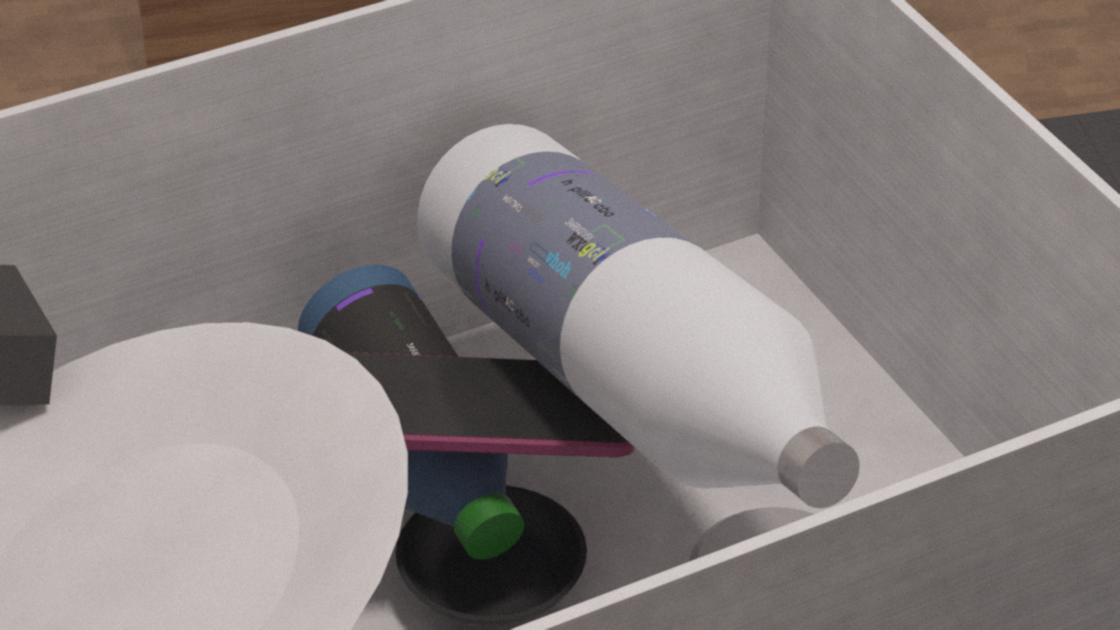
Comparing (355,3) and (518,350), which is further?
(355,3)

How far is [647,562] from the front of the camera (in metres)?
1.32

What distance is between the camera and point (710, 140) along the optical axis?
1.46m

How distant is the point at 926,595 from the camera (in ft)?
3.60

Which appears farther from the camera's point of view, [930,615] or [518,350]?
[518,350]

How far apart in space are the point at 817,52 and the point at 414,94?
0.21m

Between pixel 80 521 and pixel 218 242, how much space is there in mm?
236

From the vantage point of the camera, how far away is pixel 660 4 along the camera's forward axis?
138.6cm

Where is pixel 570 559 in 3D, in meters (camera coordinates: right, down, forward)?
(0.005, 0.117, 1.306)

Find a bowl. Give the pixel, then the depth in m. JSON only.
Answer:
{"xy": [500, 577], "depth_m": 1.312}

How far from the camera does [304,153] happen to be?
1.33 metres

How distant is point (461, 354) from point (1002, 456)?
0.44 metres

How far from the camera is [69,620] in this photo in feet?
3.61

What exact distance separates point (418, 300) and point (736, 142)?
0.22 m

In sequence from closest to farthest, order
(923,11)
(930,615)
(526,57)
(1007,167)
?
(930,615)
(1007,167)
(526,57)
(923,11)

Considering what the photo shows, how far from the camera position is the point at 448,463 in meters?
1.27

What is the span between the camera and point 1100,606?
3.817 ft

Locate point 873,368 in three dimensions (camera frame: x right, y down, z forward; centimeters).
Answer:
(16.4, 2.8, 143.3)
